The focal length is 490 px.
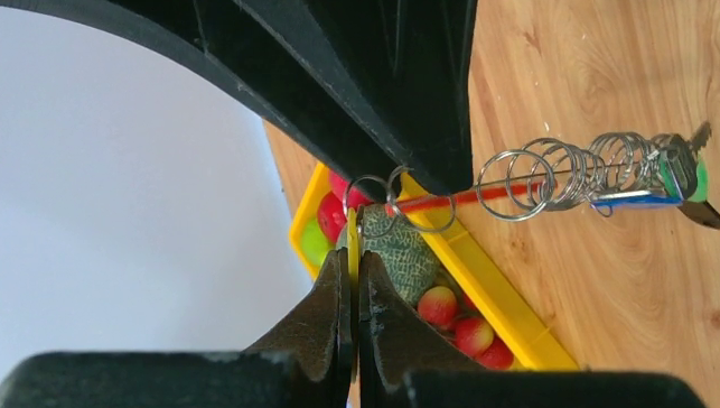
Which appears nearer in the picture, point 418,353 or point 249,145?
point 418,353

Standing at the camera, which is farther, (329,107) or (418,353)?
(329,107)

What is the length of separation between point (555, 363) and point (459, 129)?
0.402m

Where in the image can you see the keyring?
(549, 181)

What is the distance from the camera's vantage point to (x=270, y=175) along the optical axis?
0.838 m

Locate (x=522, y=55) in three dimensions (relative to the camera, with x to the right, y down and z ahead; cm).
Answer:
(14.2, -13.0, 42.1)

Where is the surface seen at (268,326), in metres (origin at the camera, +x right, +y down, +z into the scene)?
(-0.154, 0.205, 0.810)

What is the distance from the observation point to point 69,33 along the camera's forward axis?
678 millimetres

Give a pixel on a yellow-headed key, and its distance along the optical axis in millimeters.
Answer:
[352, 234], 133 millimeters

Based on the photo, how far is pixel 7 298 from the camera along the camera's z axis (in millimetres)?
612

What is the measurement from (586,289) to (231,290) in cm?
53.9

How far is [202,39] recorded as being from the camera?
0.115 m

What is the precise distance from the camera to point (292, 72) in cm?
12.7

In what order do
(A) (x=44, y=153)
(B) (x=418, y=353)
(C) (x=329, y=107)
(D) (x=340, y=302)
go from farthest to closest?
(A) (x=44, y=153), (C) (x=329, y=107), (D) (x=340, y=302), (B) (x=418, y=353)

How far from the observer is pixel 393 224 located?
0.493 m

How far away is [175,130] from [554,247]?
57.9 centimetres

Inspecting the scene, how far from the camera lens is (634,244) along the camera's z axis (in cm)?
39.2

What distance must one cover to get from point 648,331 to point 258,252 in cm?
58.2

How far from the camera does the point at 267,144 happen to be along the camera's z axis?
83.8 cm
